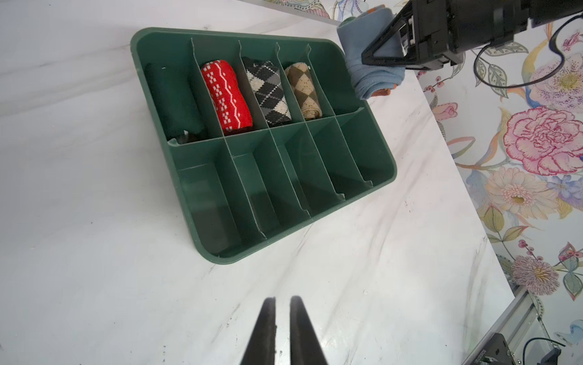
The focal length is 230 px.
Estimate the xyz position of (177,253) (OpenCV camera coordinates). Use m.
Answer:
(-0.130, 0.075, 0.252)

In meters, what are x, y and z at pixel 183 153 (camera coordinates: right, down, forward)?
(-0.116, -0.029, 0.239)

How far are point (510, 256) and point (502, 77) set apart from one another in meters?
0.434

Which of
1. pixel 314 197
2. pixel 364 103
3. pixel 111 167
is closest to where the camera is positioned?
pixel 111 167

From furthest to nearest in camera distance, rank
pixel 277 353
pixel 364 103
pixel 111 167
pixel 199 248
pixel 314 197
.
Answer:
pixel 364 103 → pixel 314 197 → pixel 277 353 → pixel 111 167 → pixel 199 248

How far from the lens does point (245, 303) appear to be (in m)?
0.271

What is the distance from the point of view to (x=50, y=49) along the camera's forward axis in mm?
250

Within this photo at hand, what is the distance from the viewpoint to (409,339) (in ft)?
1.226

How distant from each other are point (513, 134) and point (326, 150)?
549 mm

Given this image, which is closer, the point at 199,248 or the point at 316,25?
the point at 199,248

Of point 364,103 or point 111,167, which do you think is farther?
point 364,103

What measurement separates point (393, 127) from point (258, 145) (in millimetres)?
373

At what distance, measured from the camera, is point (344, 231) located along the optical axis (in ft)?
1.231

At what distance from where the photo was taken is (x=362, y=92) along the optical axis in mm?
320

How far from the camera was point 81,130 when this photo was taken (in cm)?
24.2

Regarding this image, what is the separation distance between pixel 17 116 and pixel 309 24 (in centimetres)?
50.6

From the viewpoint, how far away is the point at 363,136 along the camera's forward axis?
0.370m

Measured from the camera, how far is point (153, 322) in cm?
22.4

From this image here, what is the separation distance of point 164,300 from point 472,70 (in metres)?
0.842

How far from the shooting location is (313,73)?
0.354 m

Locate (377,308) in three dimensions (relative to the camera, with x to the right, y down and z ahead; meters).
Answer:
(0.135, 0.186, 0.361)

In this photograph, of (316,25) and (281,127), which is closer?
(281,127)

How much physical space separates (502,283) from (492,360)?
0.683 ft
